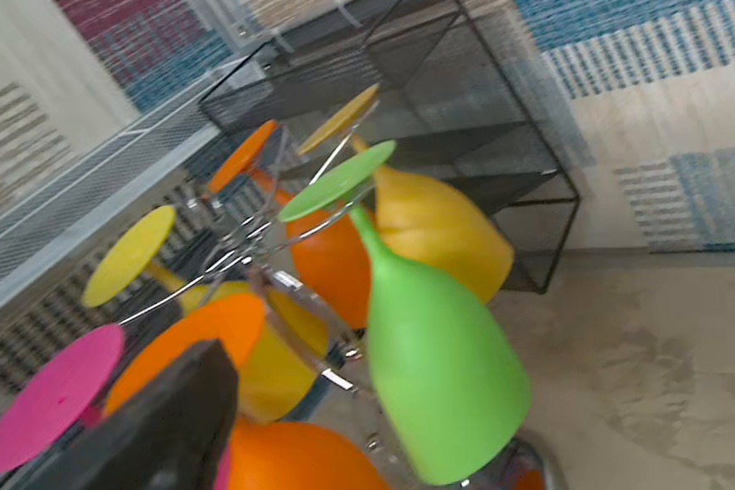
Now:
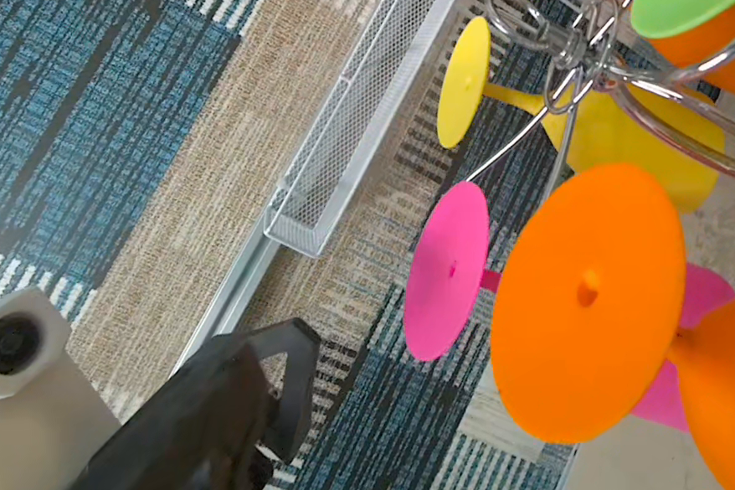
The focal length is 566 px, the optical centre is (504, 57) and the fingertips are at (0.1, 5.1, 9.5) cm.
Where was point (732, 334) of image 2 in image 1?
[275, 430]
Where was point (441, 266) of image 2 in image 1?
[51, 397]
